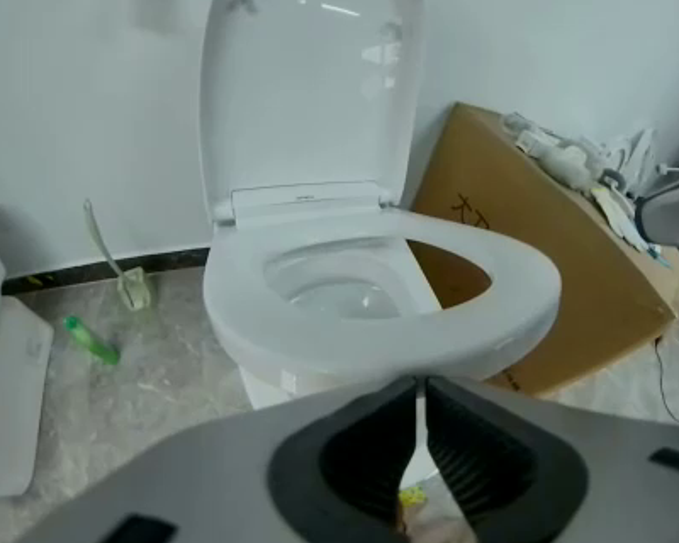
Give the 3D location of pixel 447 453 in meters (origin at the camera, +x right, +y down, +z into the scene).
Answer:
(0.038, 0.074, 0.085)

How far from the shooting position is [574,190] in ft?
1.38

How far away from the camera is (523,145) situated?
1.582ft

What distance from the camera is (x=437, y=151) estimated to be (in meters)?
0.76

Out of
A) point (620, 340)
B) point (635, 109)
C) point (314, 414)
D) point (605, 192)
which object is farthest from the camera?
point (635, 109)

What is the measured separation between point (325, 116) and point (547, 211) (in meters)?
0.49

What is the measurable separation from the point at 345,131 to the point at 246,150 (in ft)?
0.60

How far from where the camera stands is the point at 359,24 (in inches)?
12.95

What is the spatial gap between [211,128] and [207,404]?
2.264 feet

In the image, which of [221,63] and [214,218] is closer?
[221,63]

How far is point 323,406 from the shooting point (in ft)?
0.27

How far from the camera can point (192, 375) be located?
2.413 ft

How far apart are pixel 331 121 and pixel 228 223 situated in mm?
268

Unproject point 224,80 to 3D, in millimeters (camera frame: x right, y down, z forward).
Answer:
(-197, -287, 345)

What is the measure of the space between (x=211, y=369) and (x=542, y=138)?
1.14m

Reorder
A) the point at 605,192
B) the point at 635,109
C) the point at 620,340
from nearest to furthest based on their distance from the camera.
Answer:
the point at 620,340 → the point at 605,192 → the point at 635,109

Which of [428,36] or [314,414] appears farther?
[428,36]

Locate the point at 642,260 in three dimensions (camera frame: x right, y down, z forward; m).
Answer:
(0.578, -0.011, 0.275)

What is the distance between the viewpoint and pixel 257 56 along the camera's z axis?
1.098 ft

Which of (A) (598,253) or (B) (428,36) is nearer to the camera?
(A) (598,253)

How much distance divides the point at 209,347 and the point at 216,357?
0.136ft

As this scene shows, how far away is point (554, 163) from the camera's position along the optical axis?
1.326 feet

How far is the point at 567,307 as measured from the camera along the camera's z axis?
0.39m
